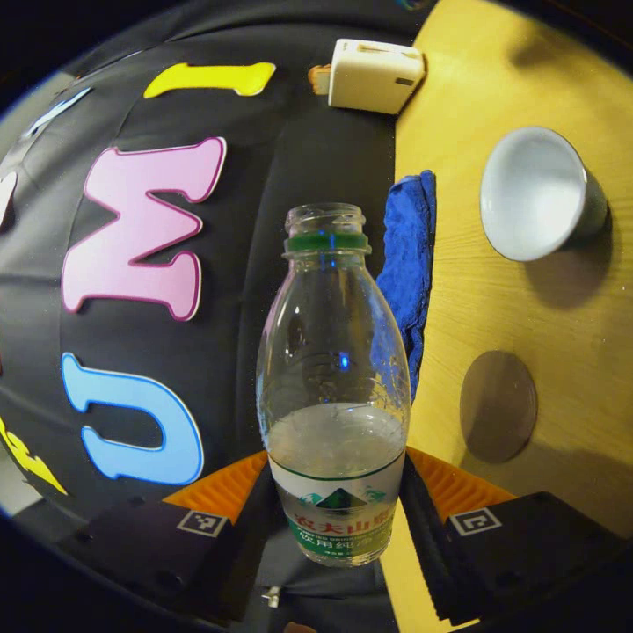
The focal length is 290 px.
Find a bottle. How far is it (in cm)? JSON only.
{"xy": [332, 366], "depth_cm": 9.0}
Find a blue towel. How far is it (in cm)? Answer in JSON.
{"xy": [411, 205], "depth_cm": 34.6}
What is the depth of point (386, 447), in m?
0.10
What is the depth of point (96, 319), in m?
0.36
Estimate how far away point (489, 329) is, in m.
0.19
